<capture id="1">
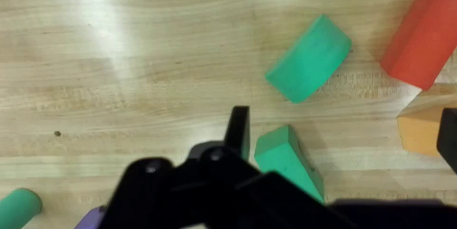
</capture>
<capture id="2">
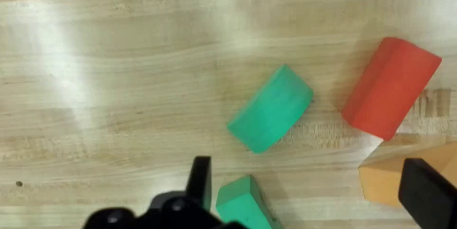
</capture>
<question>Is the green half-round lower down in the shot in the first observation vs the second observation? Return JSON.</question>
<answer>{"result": "no"}</answer>
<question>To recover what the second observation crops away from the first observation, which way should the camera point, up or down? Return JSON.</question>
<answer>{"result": "down"}</answer>
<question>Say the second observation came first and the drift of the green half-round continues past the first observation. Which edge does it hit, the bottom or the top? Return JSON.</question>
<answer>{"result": "the top"}</answer>
